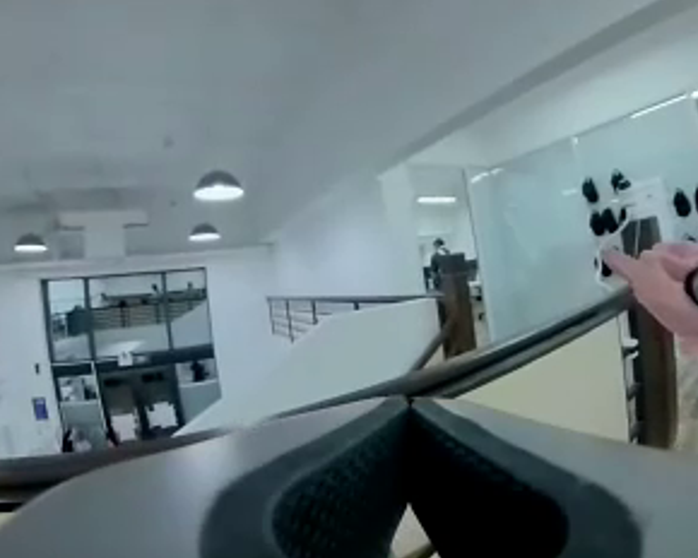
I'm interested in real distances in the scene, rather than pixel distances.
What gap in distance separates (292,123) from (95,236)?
11.227 feet

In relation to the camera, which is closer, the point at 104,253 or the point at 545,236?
the point at 545,236

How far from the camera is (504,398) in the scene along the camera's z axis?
713mm

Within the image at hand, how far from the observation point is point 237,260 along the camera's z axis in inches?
237.80

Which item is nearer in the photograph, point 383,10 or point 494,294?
point 383,10

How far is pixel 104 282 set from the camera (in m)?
5.774

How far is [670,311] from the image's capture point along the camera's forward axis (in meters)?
0.157

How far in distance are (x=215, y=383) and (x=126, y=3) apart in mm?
5613

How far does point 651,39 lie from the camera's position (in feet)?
6.527

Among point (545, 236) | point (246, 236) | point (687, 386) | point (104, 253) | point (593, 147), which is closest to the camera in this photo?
point (687, 386)

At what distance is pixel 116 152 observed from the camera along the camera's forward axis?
4229 millimetres

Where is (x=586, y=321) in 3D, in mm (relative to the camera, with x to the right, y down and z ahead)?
(673, 141, 916)

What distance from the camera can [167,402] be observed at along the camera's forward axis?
20.141 ft

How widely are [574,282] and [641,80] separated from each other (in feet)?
6.995

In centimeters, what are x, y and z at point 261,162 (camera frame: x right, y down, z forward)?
(-132.2, -168.4, 514.1)

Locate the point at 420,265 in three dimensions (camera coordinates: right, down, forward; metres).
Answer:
(0.699, -0.124, 3.545)

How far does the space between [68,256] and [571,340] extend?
650.0cm

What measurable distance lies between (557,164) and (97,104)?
5023 mm

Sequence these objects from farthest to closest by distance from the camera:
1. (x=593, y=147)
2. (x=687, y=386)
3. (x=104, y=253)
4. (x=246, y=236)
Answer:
(x=246, y=236)
(x=104, y=253)
(x=593, y=147)
(x=687, y=386)

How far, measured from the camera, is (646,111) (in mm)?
2423

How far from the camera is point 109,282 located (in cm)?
580.0

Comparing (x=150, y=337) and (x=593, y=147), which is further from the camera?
(x=150, y=337)

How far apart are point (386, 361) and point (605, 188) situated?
273.2 centimetres
